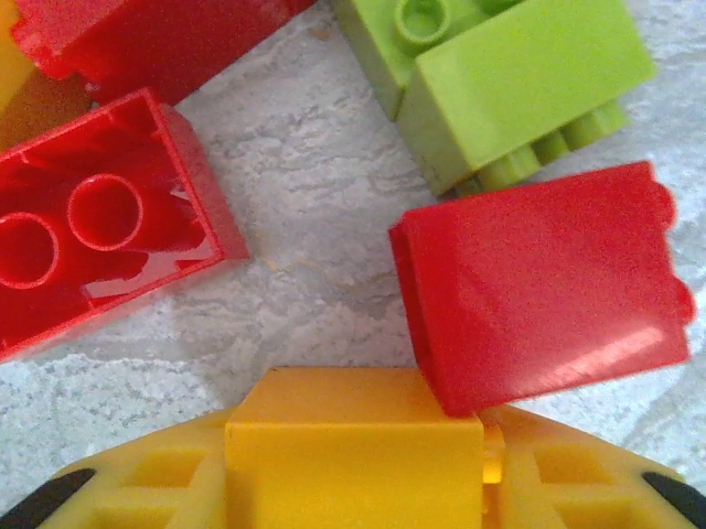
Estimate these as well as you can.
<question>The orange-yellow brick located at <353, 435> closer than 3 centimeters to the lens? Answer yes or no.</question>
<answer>No.</answer>
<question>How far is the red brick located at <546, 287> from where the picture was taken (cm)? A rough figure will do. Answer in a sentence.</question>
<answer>I'd estimate 6 centimeters.</answer>
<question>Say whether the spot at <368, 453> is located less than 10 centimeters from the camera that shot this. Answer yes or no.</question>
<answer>Yes.</answer>
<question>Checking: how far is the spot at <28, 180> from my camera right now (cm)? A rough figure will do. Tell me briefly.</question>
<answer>Maybe 8 centimeters.</answer>
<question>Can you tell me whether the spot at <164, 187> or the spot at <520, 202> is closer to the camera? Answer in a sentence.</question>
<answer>I'd say the spot at <520, 202>.</answer>
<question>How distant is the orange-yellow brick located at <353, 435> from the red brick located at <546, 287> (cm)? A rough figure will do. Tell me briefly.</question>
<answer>Just about 4 centimeters.</answer>
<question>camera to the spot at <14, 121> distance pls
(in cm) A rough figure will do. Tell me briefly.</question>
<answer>About 8 centimeters from the camera.</answer>
